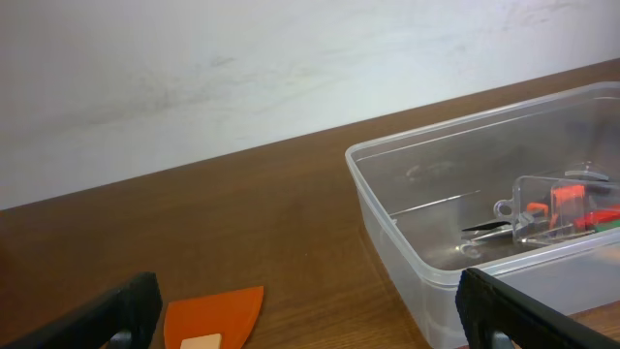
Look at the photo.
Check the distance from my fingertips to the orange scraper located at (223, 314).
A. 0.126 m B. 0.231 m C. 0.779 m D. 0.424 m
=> B
